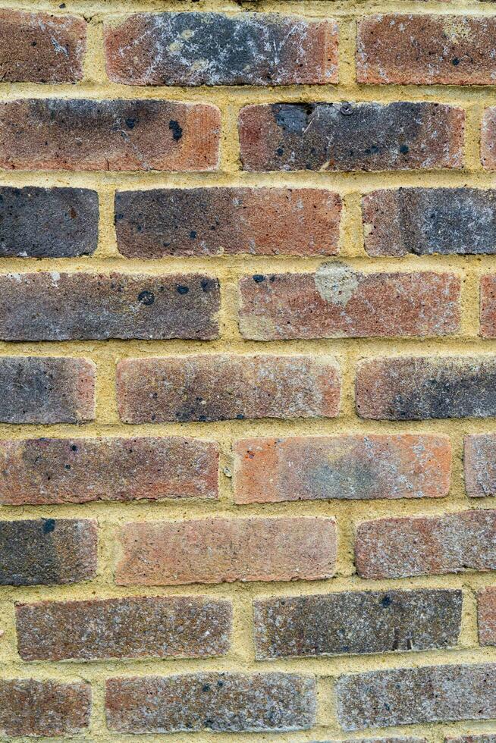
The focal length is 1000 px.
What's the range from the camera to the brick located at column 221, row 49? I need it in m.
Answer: 0.925 m
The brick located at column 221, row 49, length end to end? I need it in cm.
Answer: 21.5 cm
